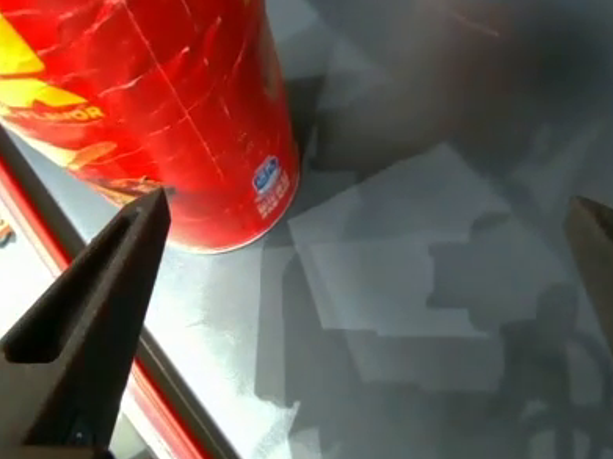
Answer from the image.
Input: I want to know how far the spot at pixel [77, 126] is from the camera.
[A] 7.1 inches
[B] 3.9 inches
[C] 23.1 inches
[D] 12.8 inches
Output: B
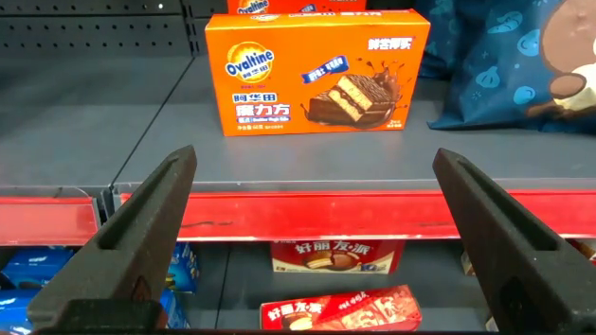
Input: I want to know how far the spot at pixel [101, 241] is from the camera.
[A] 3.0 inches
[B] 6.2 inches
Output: A
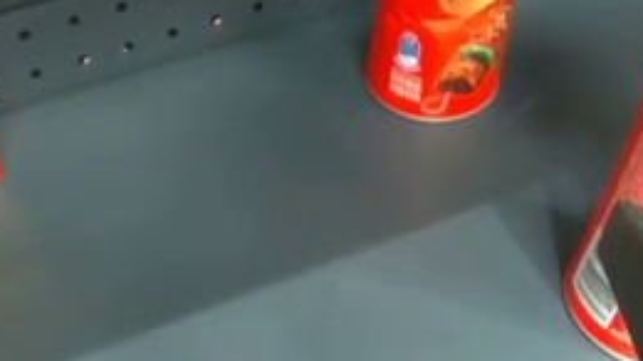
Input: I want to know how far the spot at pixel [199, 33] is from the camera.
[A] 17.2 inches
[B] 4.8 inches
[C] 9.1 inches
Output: A
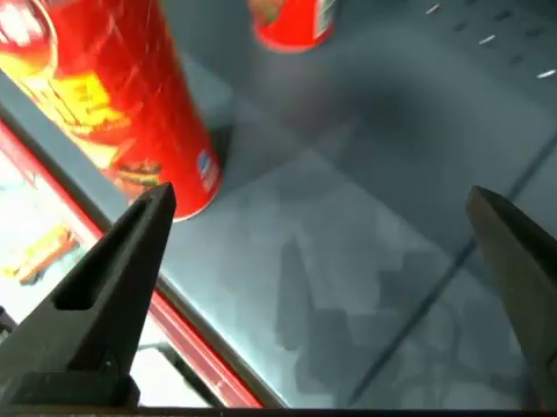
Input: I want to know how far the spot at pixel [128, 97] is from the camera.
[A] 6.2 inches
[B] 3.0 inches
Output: A
